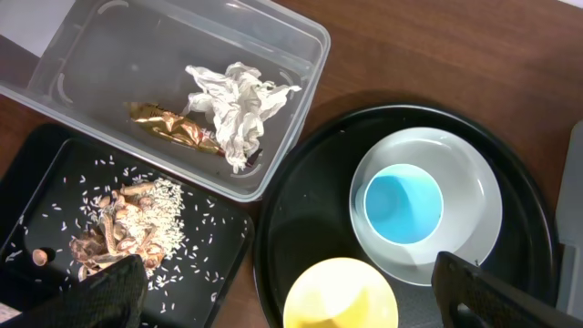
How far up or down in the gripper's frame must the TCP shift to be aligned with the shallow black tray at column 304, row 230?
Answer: Down by 15.9 centimetres.
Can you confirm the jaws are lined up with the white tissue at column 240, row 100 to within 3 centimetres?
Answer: No.
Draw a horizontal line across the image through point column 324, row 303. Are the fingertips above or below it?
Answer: Above.
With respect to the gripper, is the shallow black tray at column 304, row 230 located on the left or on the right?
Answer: Right.
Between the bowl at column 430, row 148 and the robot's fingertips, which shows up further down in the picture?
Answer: The robot's fingertips.
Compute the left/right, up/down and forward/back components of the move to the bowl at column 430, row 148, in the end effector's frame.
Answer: Right by 17.6 centimetres / down by 7.6 centimetres / forward by 27.8 centimetres.
